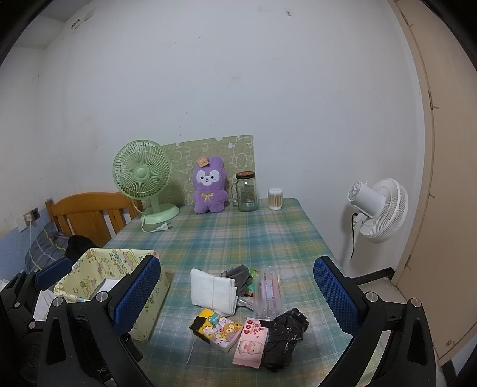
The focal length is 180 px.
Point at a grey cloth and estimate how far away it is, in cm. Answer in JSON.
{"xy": [238, 275], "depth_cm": 30.4}
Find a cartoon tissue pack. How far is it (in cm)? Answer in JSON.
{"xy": [219, 327], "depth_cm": 23.5}
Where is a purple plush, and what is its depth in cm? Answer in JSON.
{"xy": [209, 189], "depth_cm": 68.7}
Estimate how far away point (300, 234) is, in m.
0.508
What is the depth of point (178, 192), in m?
0.800
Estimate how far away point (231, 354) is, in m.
0.207
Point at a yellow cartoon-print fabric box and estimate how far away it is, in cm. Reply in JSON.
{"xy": [149, 310], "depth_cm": 25.1}
